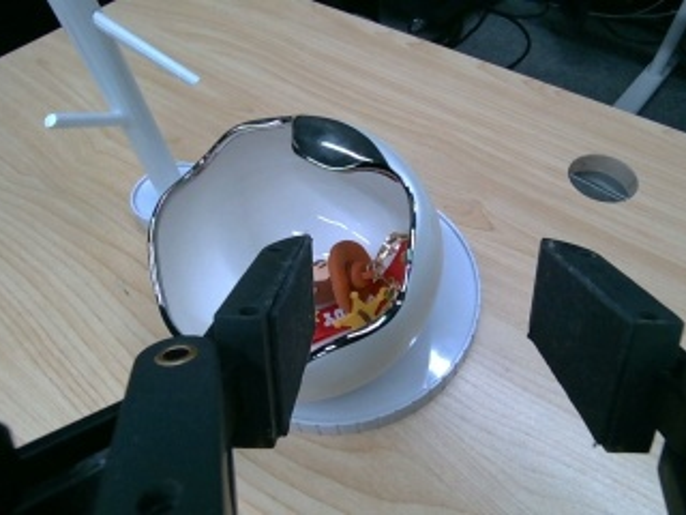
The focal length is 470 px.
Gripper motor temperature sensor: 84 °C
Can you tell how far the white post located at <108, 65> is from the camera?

25.4cm

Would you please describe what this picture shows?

A black two-jaw gripper is poised over a wooden table where a white bowl with a shiny wavy rim holds a few small colourful items, with a white stand with pegs beside it.

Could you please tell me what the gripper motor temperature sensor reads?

84 °C

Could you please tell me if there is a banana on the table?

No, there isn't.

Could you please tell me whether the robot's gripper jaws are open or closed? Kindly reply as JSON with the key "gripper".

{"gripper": "open"}

